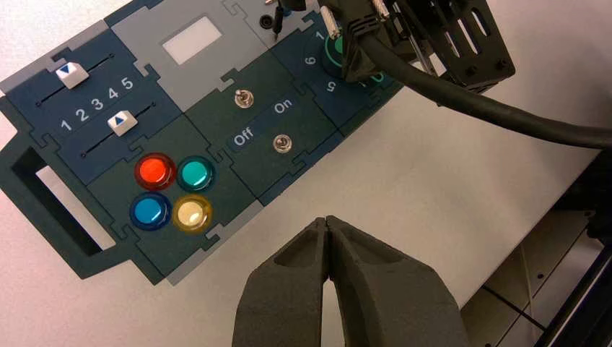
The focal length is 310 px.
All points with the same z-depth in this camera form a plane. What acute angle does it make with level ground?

12°.

